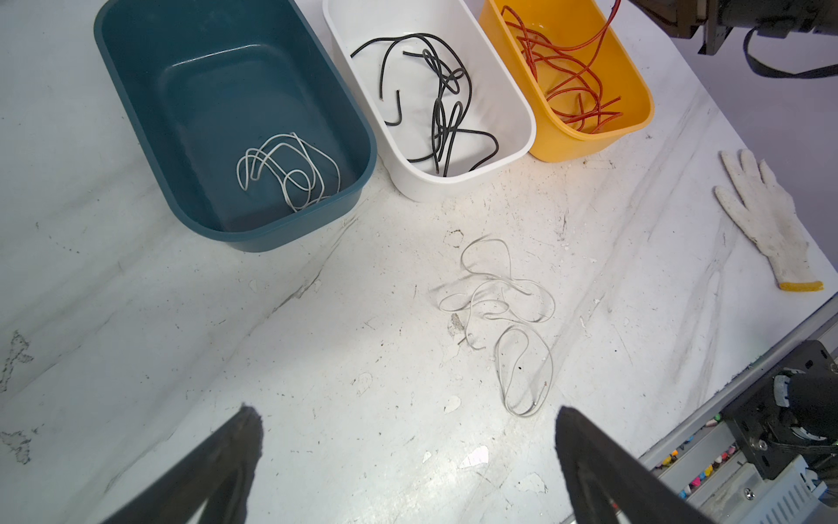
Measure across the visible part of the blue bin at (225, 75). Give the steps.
Actual size ≈ 16.6 cm
Opposite edges: (142, 147), (330, 59)
Size in pixels = √((330 − 142)² + (147 − 59)²) = 208 px
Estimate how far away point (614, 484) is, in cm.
6.9
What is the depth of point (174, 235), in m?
0.27
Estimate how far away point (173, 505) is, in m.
0.06
